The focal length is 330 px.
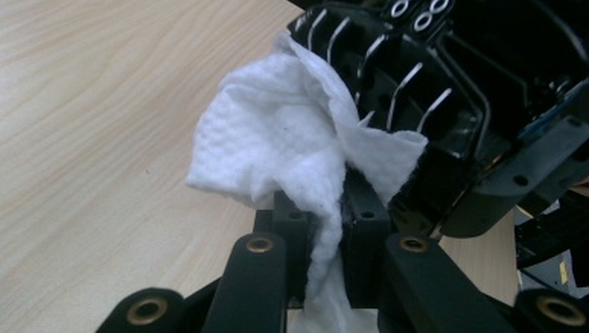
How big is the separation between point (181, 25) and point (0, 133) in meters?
0.177

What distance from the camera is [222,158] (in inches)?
3.82

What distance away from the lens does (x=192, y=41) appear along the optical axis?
0.983 feet

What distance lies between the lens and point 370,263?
78mm

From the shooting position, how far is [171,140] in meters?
0.229

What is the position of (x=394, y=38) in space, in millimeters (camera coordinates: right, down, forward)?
(28, -36, 94)

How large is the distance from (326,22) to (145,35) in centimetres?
23.8

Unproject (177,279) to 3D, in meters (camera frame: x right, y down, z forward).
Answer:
(-0.064, 0.062, 0.178)

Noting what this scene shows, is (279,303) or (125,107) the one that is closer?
(279,303)

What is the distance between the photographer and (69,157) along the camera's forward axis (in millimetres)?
195

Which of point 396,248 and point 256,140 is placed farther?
point 256,140

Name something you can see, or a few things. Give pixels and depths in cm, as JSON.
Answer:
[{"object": "wipe", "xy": [299, 152], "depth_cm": 9.4}]

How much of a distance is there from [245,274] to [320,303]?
0.033 meters

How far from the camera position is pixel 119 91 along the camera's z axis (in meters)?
0.237

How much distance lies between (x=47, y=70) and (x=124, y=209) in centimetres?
12.3

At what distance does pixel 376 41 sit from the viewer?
0.309 ft

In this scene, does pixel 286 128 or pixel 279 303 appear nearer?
pixel 279 303

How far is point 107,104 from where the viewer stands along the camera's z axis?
8.96 inches
